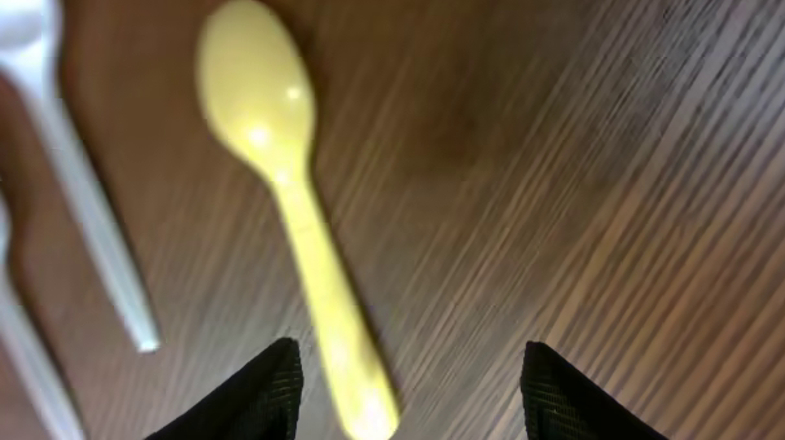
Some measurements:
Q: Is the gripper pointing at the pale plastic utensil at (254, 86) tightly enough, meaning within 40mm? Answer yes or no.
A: no
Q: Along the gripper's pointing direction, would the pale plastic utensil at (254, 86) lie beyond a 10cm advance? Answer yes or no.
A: no
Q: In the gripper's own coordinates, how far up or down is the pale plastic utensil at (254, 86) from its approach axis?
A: up 51mm
